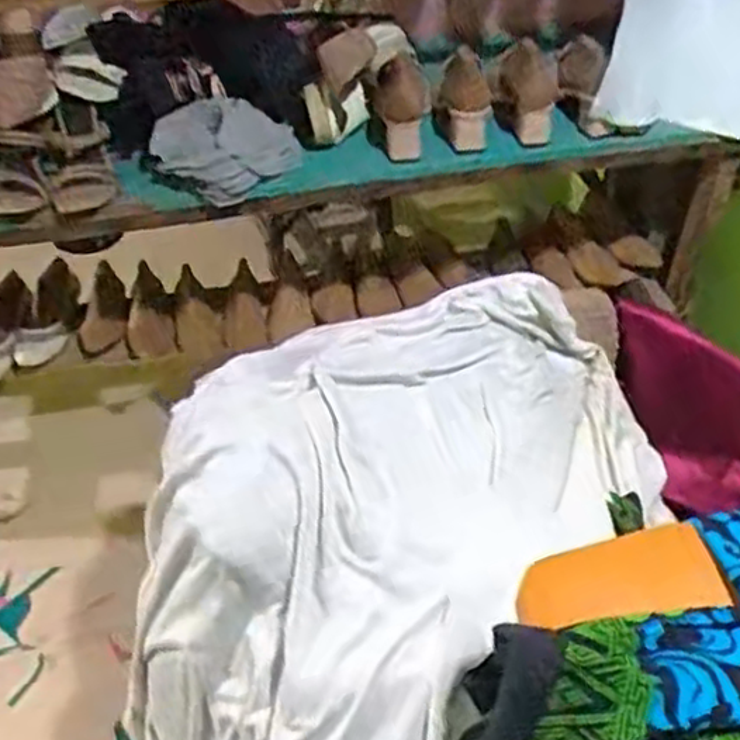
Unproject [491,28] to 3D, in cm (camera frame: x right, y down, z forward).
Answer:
(22.4, -62.7, 169.3)

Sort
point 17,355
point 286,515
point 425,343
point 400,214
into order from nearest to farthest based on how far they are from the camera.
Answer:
point 286,515 → point 425,343 → point 17,355 → point 400,214

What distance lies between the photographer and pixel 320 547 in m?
0.887

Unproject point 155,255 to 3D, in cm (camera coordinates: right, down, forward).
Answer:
(-42.0, -22.4, 182.0)

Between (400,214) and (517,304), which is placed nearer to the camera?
(517,304)

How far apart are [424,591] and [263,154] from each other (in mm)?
724

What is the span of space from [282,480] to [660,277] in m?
1.204

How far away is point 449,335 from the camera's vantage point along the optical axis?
1.032 meters

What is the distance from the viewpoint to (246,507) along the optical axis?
91.6 cm

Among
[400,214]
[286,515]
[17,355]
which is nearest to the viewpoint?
[286,515]

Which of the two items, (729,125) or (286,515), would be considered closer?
(286,515)

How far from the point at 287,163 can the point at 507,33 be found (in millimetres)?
632

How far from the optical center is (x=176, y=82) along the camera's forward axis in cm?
145.7

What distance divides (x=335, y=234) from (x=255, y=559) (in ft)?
4.826

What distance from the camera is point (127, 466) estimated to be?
1792mm

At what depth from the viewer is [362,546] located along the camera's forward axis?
34.83 inches

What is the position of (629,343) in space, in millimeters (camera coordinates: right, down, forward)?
(393, -39, 1373)

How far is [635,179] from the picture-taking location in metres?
1.852

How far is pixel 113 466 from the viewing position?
179.8 centimetres

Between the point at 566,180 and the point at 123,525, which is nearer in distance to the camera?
the point at 123,525

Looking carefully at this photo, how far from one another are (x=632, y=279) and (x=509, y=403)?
97.3 centimetres

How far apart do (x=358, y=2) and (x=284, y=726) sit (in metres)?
1.089

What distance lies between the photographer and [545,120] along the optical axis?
1.401 meters
